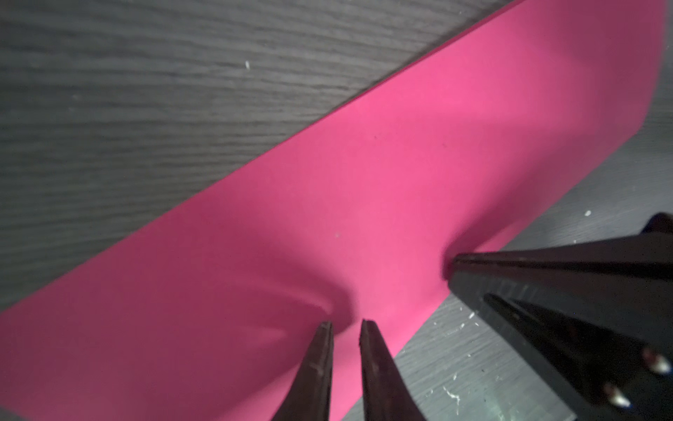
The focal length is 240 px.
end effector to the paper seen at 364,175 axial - 1.8 cm
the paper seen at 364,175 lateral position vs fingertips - 0.8 cm right
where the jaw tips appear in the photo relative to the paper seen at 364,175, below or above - below
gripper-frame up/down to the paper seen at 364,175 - 5.8 cm up
